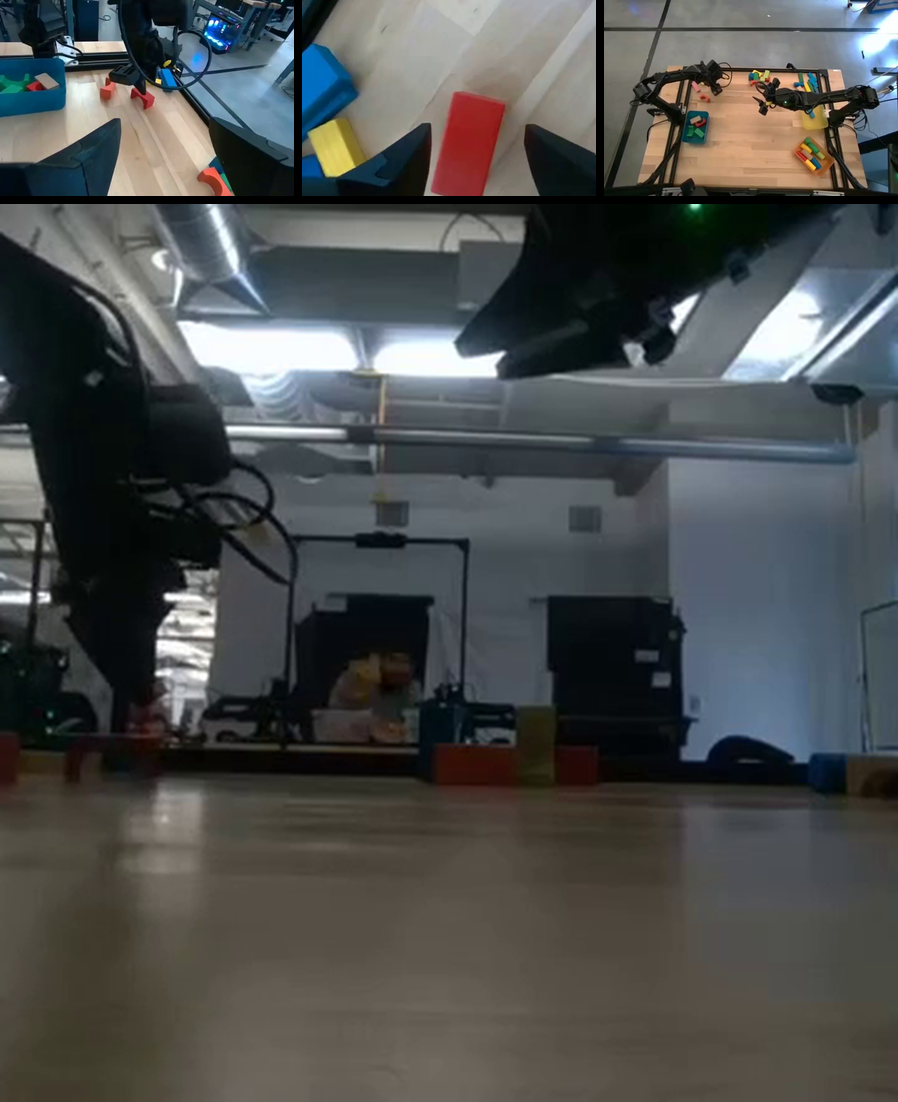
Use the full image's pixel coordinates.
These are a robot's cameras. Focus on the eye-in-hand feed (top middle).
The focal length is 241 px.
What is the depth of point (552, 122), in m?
0.155
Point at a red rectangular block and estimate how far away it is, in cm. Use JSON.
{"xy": [466, 147], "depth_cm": 13.3}
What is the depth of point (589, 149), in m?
0.152
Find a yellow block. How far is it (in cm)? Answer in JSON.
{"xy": [338, 144], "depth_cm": 16.2}
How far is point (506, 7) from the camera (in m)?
0.157
